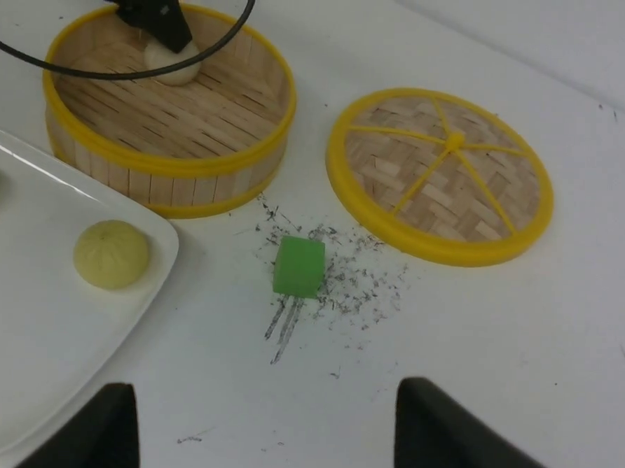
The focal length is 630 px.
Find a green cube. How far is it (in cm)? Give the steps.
Pixel: (299, 270)
Edge pixels: (294, 296), (305, 239)
Size in the image = √((305 - 294)² + (296 - 239)²) = 58 px
Physical size ≈ 4.7 cm
Depth = focal length × physical size / size in the image = 630 × 4.7 / 58 = 51.1 cm
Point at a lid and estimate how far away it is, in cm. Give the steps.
Pixel: (439, 179)
Edge pixels: (330, 137), (549, 219)
Size in the image = √((549 - 330)² + (219 - 137)²) = 234 px
Physical size ≈ 21.5 cm
Depth = focal length × physical size / size in the image = 630 × 21.5 / 234 = 57.9 cm
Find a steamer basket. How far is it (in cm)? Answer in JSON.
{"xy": [181, 145], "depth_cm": 56.4}
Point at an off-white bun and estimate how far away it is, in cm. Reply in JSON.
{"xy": [162, 58], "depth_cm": 59.1}
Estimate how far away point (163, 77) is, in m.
0.60
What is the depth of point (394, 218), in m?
0.56
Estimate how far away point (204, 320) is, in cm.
49.2
